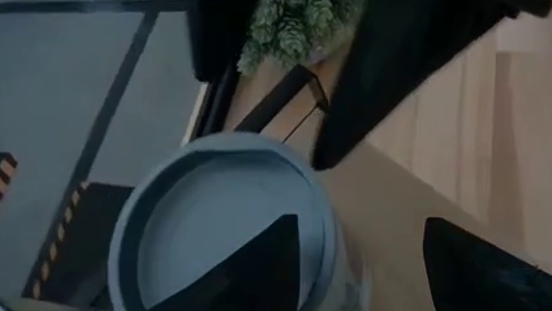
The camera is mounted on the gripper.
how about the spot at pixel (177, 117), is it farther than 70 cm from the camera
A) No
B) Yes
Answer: B)
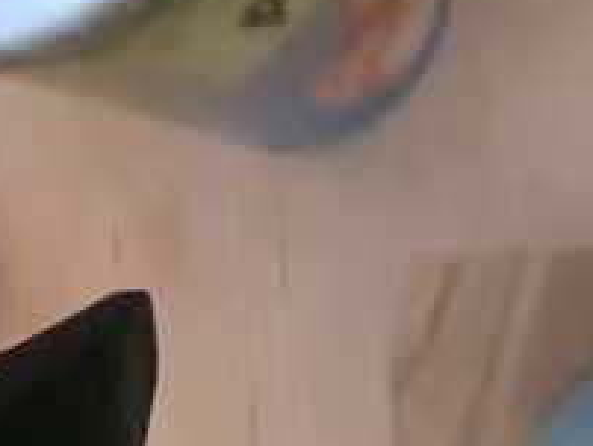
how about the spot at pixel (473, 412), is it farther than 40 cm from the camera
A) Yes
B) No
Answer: B)
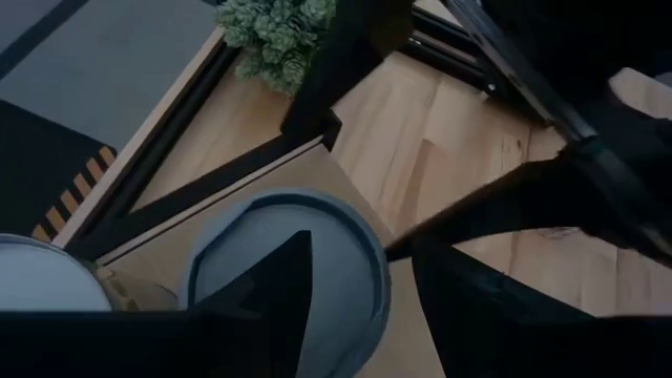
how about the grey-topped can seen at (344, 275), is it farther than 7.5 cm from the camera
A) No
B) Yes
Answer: B)
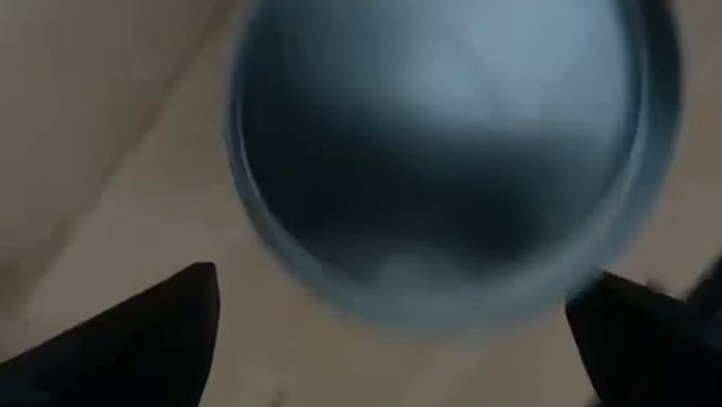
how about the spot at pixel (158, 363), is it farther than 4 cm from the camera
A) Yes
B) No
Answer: A)
